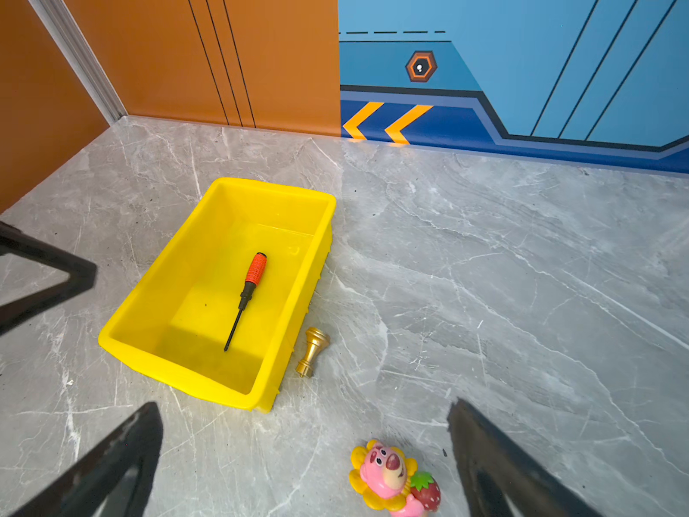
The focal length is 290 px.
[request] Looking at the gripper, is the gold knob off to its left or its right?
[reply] right
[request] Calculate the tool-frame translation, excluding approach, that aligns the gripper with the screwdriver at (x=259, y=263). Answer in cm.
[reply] 5.7 to the left, 10.1 down
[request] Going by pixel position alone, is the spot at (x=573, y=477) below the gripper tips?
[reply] yes
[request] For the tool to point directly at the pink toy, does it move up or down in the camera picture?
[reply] down
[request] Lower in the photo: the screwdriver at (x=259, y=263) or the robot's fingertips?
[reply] the robot's fingertips
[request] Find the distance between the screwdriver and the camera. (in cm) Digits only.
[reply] 38.5
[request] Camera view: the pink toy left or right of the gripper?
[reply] right
